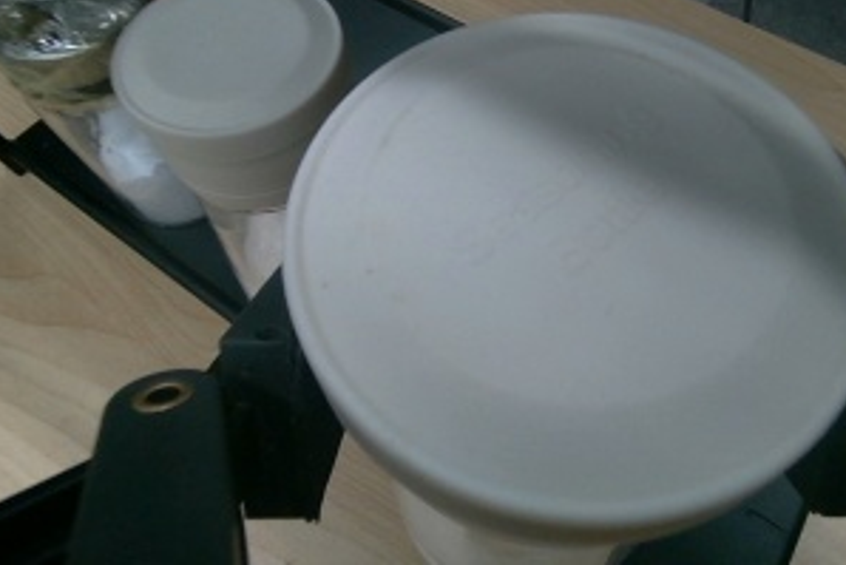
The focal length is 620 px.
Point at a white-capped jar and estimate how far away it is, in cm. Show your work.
Pixel: (231, 80)
Edge pixels: (174, 167), (342, 56)
Size in the image = sqrt((342 - 174)^2 + (167 - 56)^2) = 201 px
Physical size ≈ 5.2 cm
Distance = focal length * physical size / size in the image = 620 * 5.2 / 201 = 16.0 cm
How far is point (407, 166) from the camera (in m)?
0.075
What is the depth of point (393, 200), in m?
0.072
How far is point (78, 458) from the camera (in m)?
0.251
